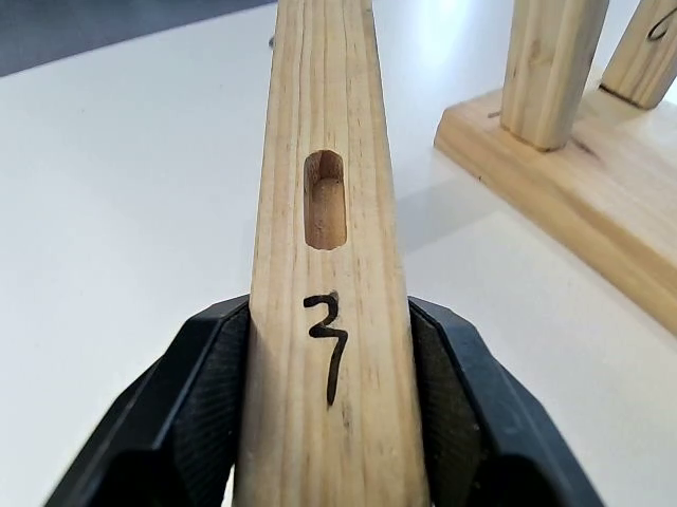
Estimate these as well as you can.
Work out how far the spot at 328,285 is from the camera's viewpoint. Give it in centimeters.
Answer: 8.3 centimeters
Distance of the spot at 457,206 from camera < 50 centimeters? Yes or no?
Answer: yes
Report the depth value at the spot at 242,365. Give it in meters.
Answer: 0.078 meters
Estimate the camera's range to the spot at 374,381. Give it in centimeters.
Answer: 7.2 centimeters
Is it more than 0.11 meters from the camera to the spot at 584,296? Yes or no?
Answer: yes
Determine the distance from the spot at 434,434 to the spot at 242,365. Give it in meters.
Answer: 0.046 meters
